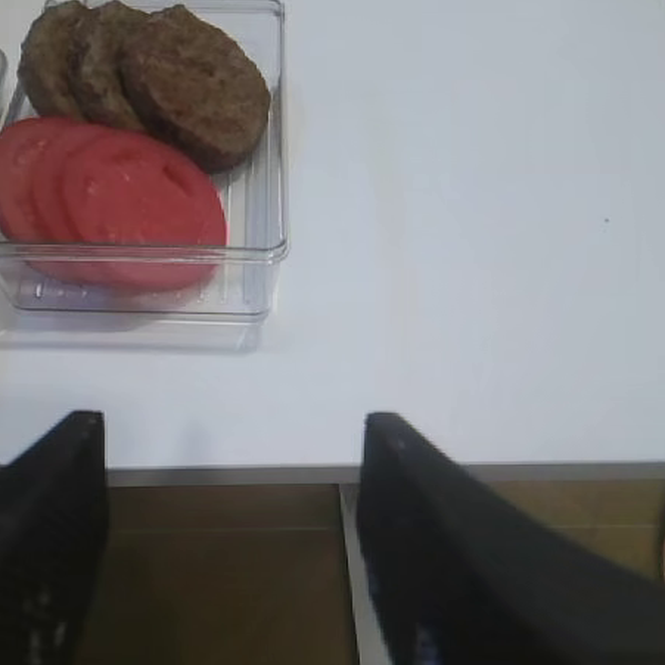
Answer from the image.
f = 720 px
For the next grasp on the patty at (198, 95), shift left or shift right? Left.
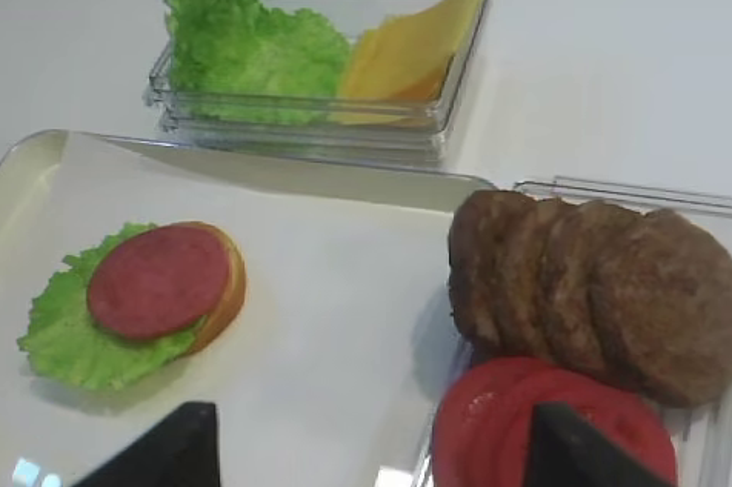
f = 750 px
For the next grasp on the patty at (669, 292), shift left or shift right? Right.
